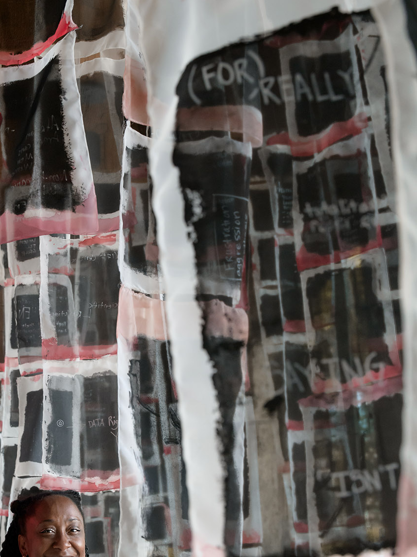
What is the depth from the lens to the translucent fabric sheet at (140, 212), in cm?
78.7
